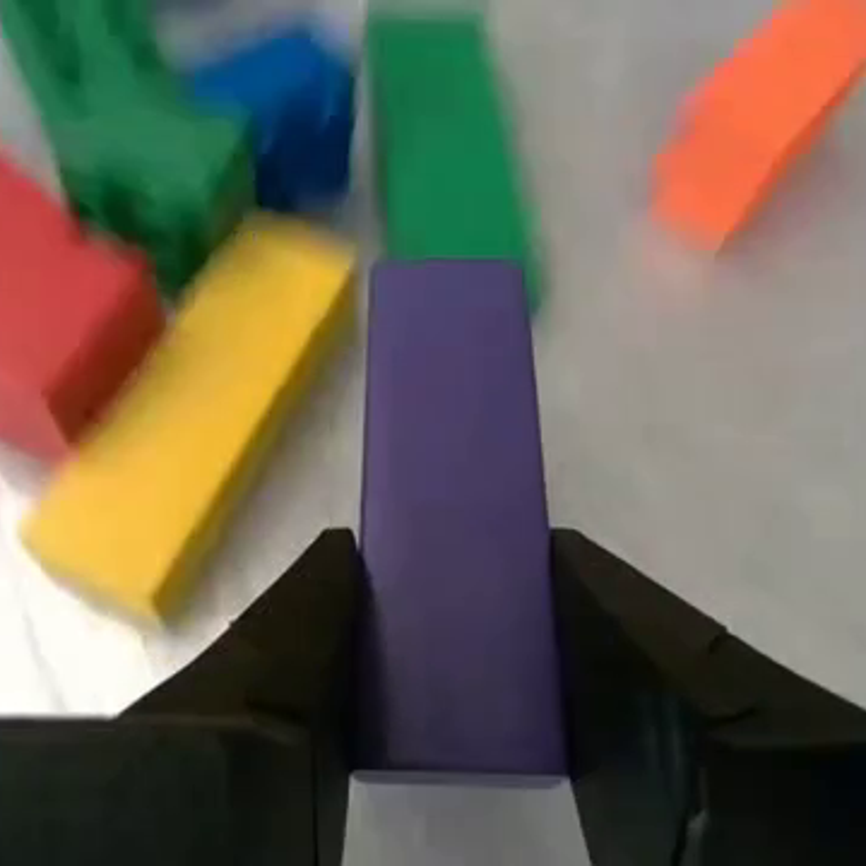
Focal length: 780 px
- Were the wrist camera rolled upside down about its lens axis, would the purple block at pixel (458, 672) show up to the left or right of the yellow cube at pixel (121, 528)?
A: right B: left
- B: left
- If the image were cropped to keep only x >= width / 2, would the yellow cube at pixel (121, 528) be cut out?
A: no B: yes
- B: yes
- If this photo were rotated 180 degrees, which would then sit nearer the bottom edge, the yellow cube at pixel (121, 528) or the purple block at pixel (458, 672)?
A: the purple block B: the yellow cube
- B: the yellow cube
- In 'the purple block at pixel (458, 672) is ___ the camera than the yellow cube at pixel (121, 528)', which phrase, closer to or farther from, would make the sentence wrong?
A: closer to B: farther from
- B: farther from
